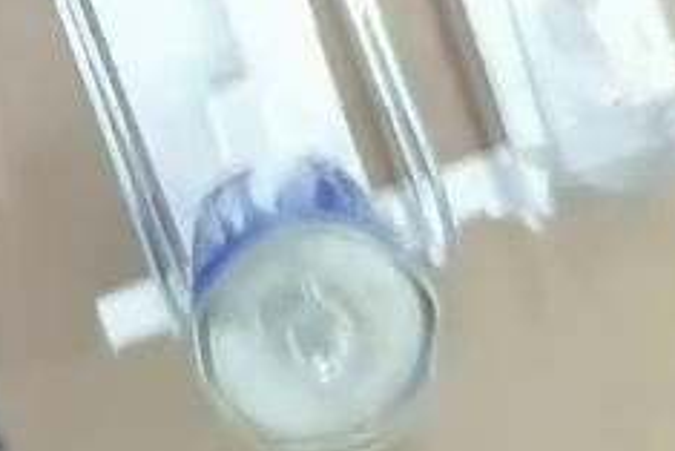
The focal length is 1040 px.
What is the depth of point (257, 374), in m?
0.215
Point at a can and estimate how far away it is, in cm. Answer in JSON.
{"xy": [314, 311], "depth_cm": 21.3}
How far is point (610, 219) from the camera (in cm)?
35.3
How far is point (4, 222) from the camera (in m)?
0.350
